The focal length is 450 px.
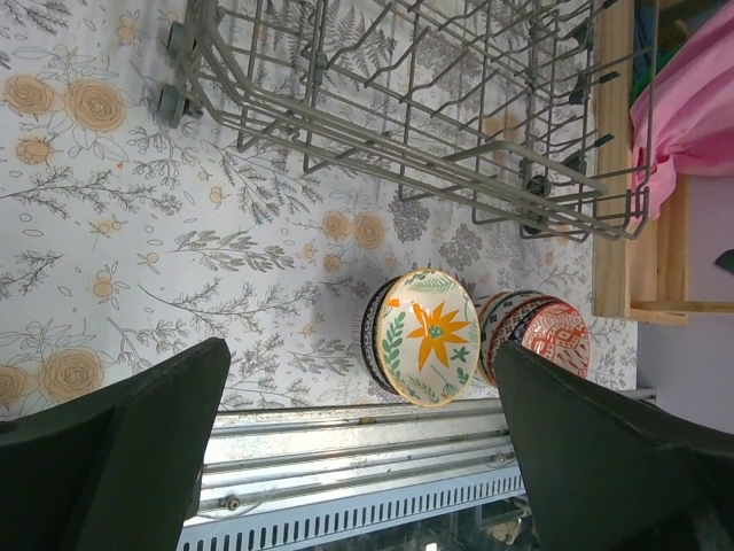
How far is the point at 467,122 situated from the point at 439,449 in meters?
0.404

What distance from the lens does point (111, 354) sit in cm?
33.7

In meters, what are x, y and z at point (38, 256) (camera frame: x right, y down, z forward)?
(-0.236, -0.019, 0.313)

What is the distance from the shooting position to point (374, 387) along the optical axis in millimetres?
473

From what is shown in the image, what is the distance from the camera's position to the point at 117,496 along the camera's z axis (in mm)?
85

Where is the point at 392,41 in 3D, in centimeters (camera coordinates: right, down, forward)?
(2.6, -27.4, 50.2)

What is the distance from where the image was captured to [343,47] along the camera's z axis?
462mm

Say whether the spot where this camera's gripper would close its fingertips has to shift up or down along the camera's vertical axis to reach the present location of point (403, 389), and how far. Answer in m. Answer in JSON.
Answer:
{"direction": "down", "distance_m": 0.073}

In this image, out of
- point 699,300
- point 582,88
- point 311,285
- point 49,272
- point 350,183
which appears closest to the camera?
point 49,272

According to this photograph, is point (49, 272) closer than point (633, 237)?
Yes

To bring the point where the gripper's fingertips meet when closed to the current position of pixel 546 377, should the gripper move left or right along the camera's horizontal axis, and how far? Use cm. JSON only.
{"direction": "right", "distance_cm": 4.6}

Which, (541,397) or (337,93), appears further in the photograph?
(337,93)

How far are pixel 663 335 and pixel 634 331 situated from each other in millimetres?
92

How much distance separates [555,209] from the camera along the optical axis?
16.04 inches

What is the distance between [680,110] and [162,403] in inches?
33.41

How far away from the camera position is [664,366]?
839 millimetres

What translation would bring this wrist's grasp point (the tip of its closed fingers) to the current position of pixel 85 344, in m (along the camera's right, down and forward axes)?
(-0.208, 0.027, 0.178)

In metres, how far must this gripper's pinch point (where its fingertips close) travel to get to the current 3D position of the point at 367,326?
0.238

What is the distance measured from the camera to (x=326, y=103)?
1.476ft

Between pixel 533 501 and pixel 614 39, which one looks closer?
pixel 533 501

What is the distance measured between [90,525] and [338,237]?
0.388 meters

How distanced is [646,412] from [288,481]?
39.0 cm

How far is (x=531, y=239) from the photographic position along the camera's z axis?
633 millimetres

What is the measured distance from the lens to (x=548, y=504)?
106mm

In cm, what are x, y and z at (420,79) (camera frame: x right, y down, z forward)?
(5.9, -24.0, 52.3)

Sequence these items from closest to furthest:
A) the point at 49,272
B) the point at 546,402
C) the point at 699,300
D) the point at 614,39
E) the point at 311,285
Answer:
the point at 546,402 → the point at 49,272 → the point at 311,285 → the point at 614,39 → the point at 699,300

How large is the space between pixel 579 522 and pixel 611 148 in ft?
2.517
